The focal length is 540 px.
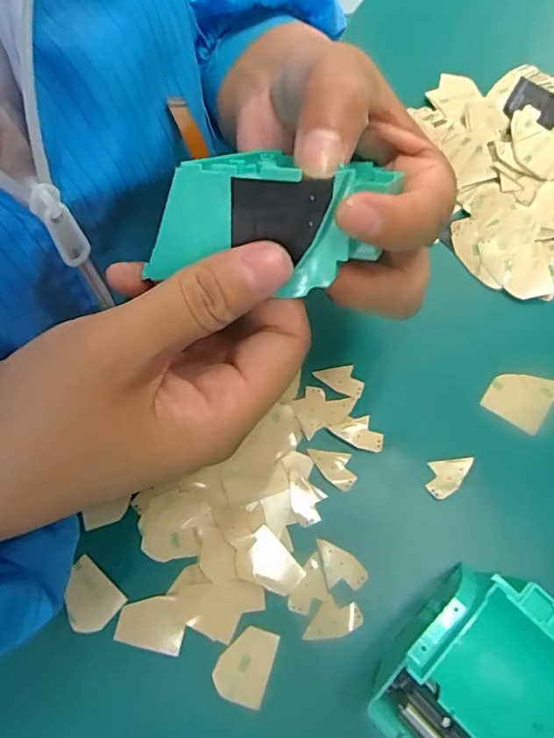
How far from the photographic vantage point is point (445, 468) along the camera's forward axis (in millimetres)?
257

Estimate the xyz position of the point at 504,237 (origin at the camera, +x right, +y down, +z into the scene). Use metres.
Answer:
(0.123, -0.071, 0.291)

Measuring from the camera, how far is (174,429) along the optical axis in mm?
160

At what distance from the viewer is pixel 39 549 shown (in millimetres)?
188

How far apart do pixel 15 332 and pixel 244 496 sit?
123 mm

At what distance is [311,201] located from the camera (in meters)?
0.157

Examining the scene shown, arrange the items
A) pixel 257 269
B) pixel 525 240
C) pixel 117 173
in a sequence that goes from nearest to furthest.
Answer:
1. pixel 257 269
2. pixel 117 173
3. pixel 525 240

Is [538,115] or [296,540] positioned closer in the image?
[296,540]

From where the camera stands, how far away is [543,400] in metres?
0.269

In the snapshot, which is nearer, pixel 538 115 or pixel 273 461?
pixel 273 461

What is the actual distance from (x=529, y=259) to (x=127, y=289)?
0.214m

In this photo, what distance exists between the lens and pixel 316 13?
0.256 m

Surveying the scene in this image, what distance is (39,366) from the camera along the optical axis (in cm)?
14.5

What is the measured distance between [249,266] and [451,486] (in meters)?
0.156

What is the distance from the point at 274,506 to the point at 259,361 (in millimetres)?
101

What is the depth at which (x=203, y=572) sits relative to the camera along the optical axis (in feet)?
0.792

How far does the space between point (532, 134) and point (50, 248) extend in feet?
0.896

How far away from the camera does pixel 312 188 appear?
6.14 inches

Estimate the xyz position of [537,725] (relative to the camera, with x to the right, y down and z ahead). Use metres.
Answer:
(0.105, 0.144, 0.217)

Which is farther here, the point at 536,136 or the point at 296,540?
the point at 536,136

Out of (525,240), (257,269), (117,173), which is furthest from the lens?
(525,240)

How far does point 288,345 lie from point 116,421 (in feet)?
0.201

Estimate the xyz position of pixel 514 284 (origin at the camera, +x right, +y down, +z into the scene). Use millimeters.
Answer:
(127, -45, 287)
